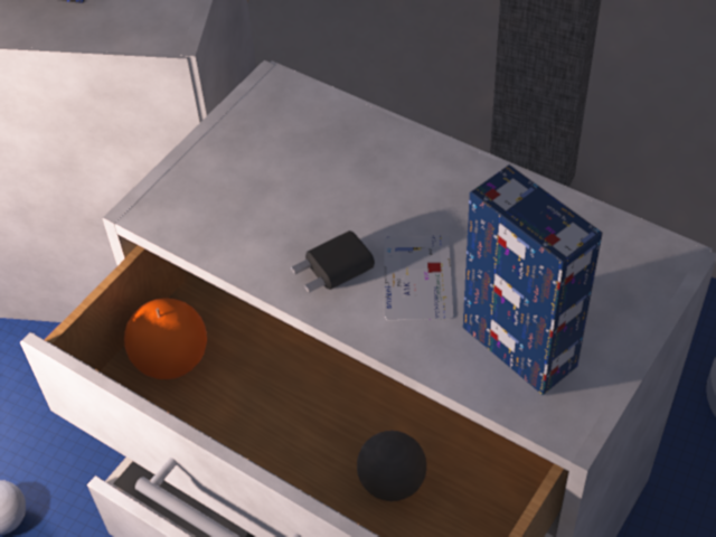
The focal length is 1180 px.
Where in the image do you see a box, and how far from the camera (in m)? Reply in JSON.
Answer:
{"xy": [528, 276], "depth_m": 0.807}

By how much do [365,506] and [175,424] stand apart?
17.6cm

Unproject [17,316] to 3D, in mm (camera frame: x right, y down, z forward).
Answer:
(-409, 57, 1422)

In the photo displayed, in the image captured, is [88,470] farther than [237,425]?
Yes

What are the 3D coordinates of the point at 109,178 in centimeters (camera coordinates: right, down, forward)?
(-25.3, -9.2, 120.4)

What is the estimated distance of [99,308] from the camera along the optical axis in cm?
101.6

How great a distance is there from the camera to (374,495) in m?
0.944

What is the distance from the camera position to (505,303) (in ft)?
2.799

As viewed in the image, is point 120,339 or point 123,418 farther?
point 120,339

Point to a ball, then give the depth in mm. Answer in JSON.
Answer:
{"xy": [392, 465], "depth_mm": 929}

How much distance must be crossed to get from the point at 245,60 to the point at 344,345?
0.464m

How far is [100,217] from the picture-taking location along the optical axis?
1.255 meters

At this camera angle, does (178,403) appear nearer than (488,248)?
No

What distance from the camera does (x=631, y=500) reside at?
120.0 cm

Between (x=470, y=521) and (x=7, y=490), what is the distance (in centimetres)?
52.7

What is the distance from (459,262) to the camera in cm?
97.1

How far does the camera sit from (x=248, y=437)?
3.317ft

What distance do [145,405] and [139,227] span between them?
0.171 metres

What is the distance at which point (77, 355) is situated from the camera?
101.8 centimetres

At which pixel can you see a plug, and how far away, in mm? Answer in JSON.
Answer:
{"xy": [336, 262], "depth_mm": 952}
